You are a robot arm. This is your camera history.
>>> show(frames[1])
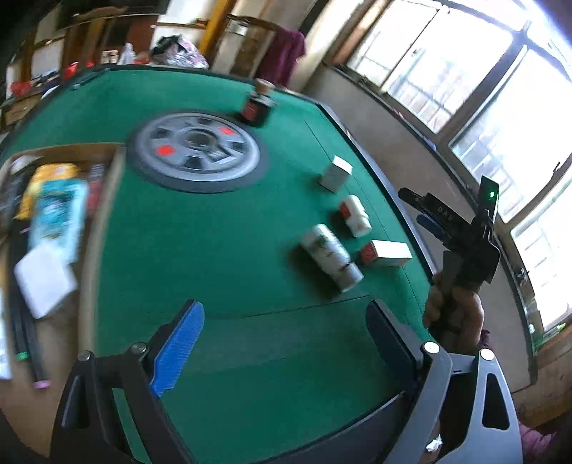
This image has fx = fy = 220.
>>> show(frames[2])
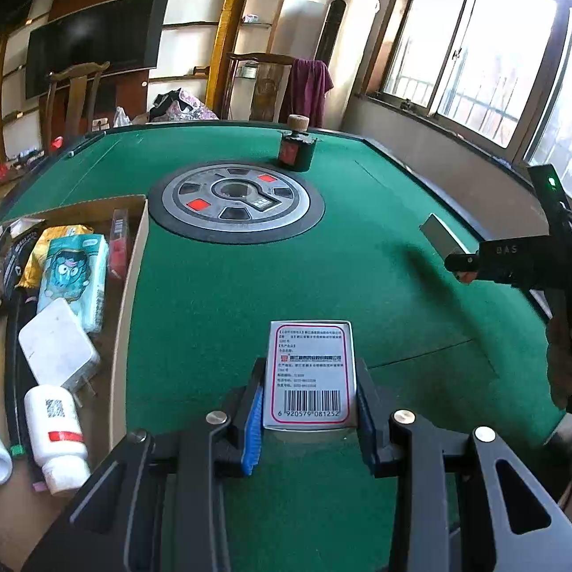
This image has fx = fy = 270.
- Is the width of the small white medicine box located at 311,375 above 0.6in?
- Yes
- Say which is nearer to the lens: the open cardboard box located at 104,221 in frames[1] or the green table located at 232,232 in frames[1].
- The open cardboard box
